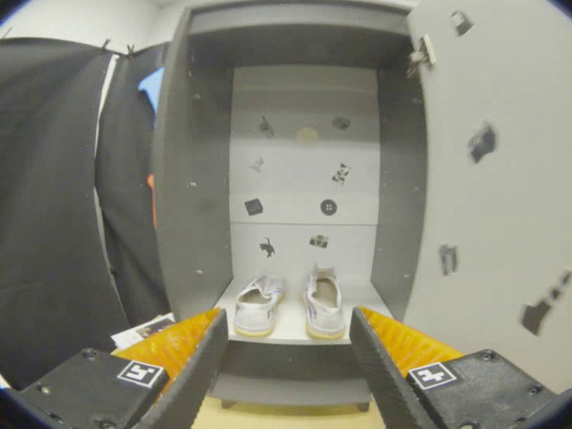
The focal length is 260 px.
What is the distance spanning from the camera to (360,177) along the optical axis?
1.922 feet

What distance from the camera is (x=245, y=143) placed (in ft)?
1.939

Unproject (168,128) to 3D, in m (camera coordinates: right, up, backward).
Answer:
(-0.166, 0.142, -0.318)

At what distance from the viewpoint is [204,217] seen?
18.02 inches

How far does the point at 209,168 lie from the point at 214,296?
297mm

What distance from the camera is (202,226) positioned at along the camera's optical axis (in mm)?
449

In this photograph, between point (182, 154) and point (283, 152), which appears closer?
point (182, 154)

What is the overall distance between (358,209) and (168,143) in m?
0.447

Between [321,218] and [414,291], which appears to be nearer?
[414,291]

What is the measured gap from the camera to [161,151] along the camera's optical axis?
311 mm

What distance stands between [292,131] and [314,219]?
0.249 metres

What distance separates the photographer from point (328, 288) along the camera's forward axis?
46.3 cm

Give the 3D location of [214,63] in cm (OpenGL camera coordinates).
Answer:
(-15.1, 36.7, -43.6)

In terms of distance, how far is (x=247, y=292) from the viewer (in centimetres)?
43.5

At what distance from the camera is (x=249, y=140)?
23.25 inches

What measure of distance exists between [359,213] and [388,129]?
0.772ft

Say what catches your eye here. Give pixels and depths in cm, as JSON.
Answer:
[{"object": "shoe cabinet", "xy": [193, 187], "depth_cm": 41.3}]
